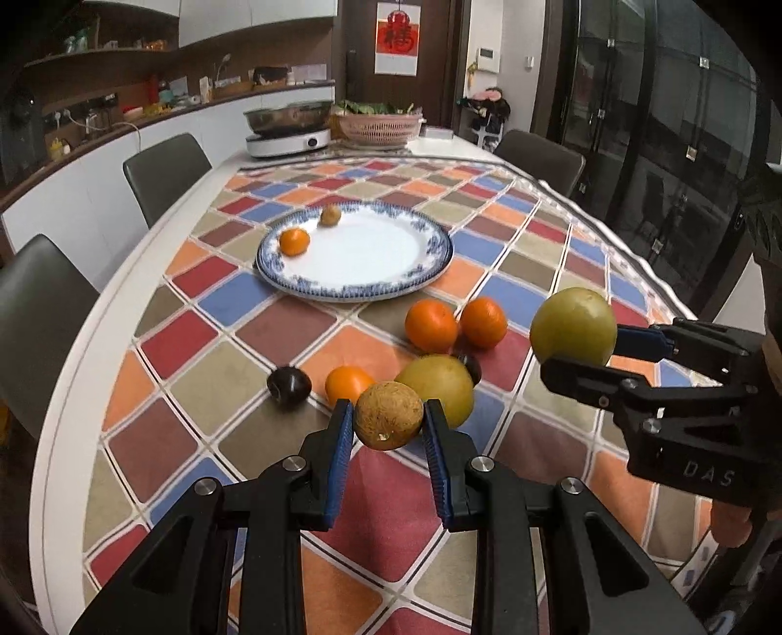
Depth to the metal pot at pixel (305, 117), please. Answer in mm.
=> Somewhere near 605 mm.
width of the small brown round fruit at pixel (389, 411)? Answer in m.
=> My estimate is 0.026 m.
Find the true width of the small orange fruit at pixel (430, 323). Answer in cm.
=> 4.1 cm
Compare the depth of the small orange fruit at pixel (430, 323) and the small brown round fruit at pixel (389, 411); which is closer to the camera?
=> The small brown round fruit is closer to the camera.
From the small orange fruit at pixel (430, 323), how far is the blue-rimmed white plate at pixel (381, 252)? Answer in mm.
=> Best guess: 143 mm.
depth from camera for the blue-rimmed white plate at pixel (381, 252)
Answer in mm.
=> It's 323 mm away.
